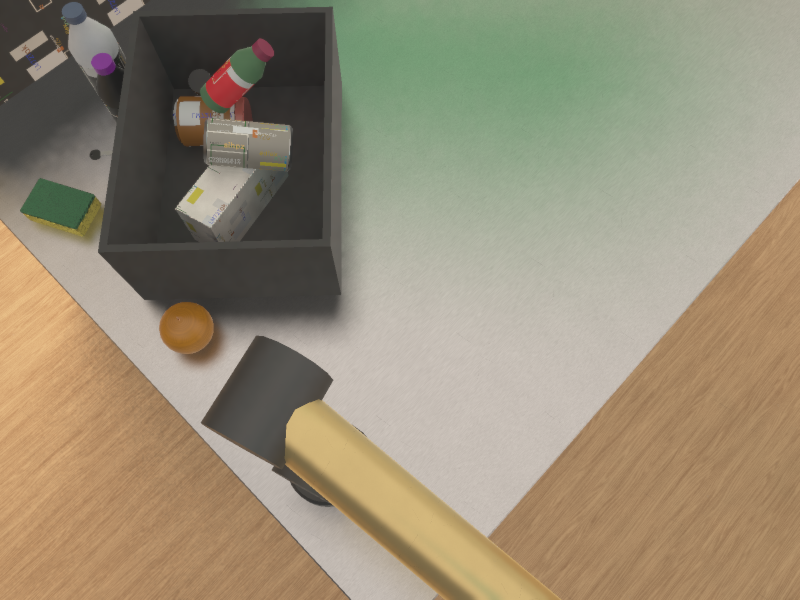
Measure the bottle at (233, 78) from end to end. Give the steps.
Actual span ~ 13.4 cm
Endpoints: (207, 105), (269, 44)
Apparent span = sqrt((269 - 207)**2 + (105 - 44)**2) = 87 px
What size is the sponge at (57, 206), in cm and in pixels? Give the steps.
Actual span ~ 10.5 cm
Endpoints: (28, 197), (93, 217)
Apparent span = sqrt((93 - 28)**2 + (217 - 197)**2) = 68 px
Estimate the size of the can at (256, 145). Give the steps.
Actual span ~ 12.1 cm
Endpoints: (204, 141), (292, 148)
Apparent span = sqrt((292 - 204)**2 + (148 - 141)**2) = 88 px
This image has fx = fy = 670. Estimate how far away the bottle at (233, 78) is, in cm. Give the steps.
Depth = focal length * actual span / apparent span = 670 * 13.4 / 87 = 103.2 cm
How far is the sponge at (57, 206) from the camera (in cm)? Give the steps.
Depth = focal length * actual span / apparent span = 670 * 10.5 / 68 = 103.5 cm
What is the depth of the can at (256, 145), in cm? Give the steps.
Depth = focal length * actual span / apparent span = 670 * 12.1 / 88 = 92.1 cm
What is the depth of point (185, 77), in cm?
113.9
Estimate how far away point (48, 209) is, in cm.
104.9
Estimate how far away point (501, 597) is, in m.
0.560
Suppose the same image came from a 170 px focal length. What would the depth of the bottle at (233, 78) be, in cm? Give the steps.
Depth = focal length * actual span / apparent span = 170 * 13.4 / 87 = 26.2 cm
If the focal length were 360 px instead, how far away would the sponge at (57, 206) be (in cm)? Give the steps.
Depth = focal length * actual span / apparent span = 360 * 10.5 / 68 = 55.6 cm
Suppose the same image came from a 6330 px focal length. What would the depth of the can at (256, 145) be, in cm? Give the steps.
Depth = focal length * actual span / apparent span = 6330 * 12.1 / 88 = 870.4 cm
